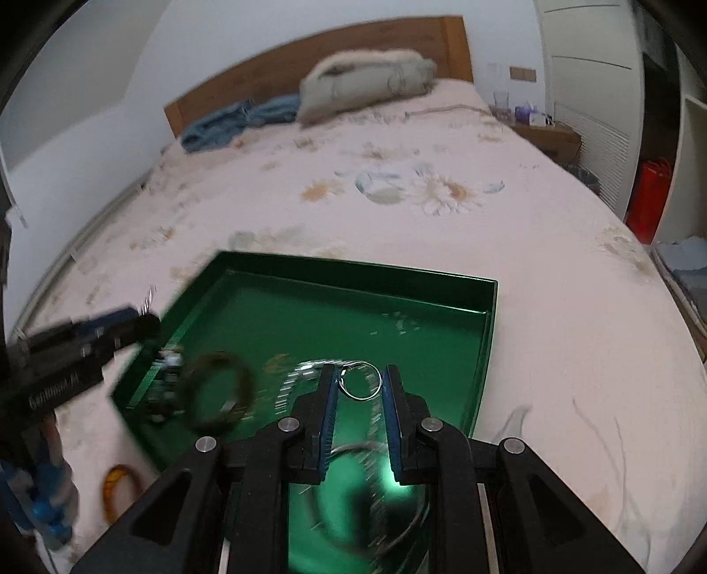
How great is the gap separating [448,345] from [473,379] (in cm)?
3.2

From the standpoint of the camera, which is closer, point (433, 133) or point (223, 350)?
point (223, 350)

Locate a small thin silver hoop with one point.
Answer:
(361,381)

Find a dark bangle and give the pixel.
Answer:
[219, 391]

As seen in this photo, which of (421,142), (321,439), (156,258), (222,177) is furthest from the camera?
(222,177)

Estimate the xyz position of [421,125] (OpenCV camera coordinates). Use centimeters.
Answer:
(17.4, -49.2, 63.7)

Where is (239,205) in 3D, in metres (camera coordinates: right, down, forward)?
(-0.231, -0.183, 0.465)

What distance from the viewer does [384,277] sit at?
215 mm

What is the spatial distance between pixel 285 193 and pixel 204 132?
106.7cm

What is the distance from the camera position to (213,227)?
429 millimetres

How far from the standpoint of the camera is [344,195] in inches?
15.10

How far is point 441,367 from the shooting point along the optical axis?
6.84 inches

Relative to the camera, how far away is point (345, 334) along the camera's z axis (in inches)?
8.34

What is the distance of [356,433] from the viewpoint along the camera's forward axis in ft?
0.509

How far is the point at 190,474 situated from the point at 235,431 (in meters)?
0.136

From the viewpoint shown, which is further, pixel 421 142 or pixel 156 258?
pixel 421 142

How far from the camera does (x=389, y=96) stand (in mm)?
775

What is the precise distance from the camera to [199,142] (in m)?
1.023

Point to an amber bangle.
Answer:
(117, 490)

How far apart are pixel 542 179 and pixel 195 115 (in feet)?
6.215
